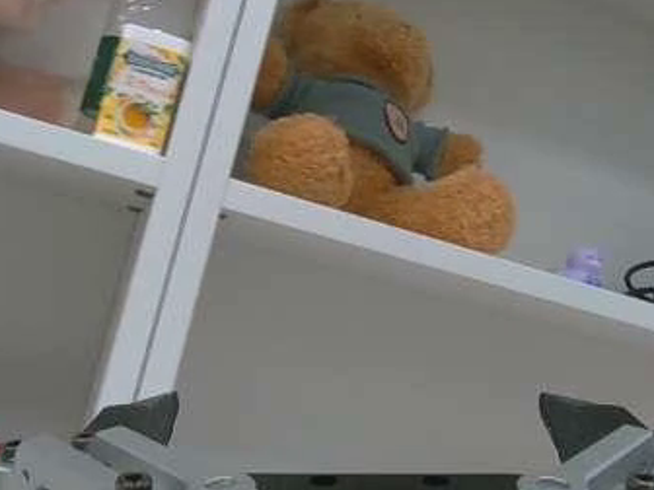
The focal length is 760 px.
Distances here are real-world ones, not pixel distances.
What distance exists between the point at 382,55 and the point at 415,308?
0.247m

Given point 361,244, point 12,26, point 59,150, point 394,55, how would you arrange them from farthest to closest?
point 394,55 > point 12,26 > point 361,244 > point 59,150

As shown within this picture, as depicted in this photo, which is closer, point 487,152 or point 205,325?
point 205,325

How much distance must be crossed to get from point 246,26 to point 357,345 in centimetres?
35.4

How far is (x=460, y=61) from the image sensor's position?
747 mm

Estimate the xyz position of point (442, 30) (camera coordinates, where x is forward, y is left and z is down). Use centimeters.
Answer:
(74.3, -11.4, -21.1)

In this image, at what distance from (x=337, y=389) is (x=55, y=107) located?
347 millimetres

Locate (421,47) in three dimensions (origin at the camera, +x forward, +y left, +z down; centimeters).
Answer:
(61.5, -7.7, -16.1)

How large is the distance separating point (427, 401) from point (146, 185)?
1.321 feet

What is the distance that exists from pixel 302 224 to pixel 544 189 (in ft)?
1.305

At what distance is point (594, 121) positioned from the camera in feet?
2.596

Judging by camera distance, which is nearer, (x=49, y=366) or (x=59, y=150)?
(x=59, y=150)

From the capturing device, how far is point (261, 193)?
449mm

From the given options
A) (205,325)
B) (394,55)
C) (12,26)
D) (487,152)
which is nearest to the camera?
(12,26)

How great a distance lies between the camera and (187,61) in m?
0.468

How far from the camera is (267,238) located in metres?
0.558

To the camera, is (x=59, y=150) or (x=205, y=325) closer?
(x=59, y=150)

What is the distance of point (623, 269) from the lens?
0.799 m

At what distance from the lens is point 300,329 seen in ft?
2.284

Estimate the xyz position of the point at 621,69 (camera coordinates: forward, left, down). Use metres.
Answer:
(0.803, -0.313, -0.187)

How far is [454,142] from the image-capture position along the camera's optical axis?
64.3 cm

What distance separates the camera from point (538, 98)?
2.533 feet

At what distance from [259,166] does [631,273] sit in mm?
437
